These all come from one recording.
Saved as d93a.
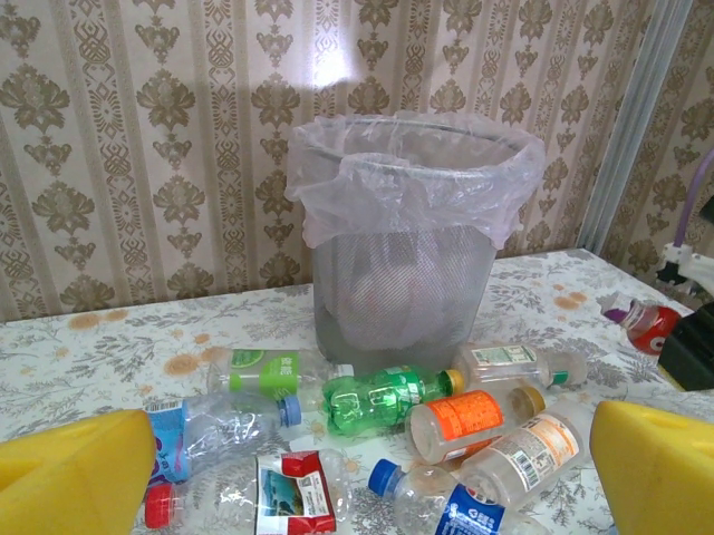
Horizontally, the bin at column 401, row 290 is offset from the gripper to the right.
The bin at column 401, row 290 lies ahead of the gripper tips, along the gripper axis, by 34.0 centimetres.
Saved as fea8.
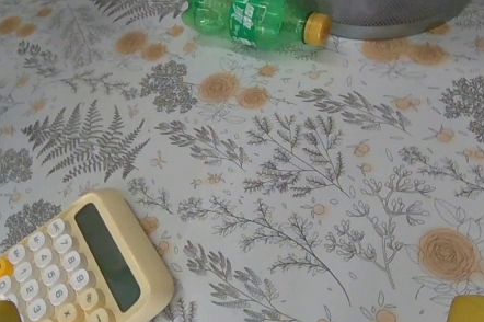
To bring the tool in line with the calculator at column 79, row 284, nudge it left.
